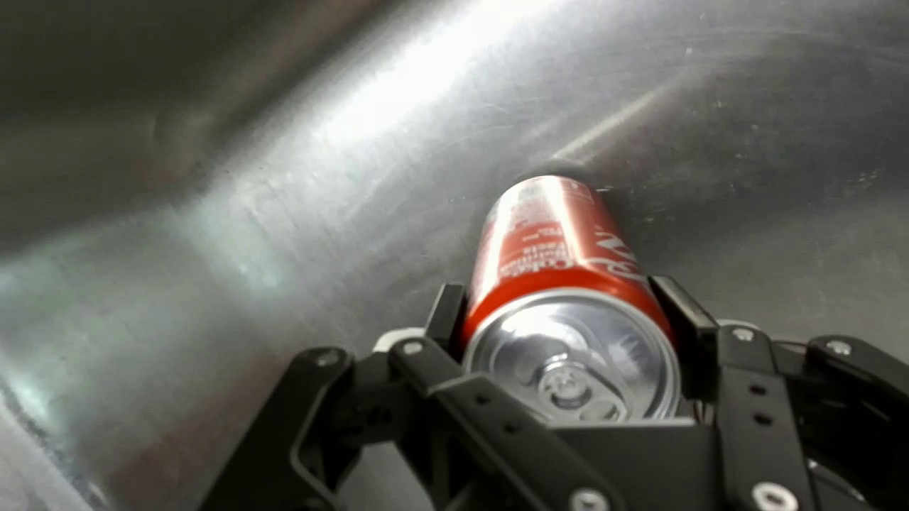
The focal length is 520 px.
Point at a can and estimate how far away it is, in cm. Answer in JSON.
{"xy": [566, 338], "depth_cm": 13.2}
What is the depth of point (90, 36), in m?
0.16
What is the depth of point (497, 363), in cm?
13.6
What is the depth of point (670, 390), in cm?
13.0
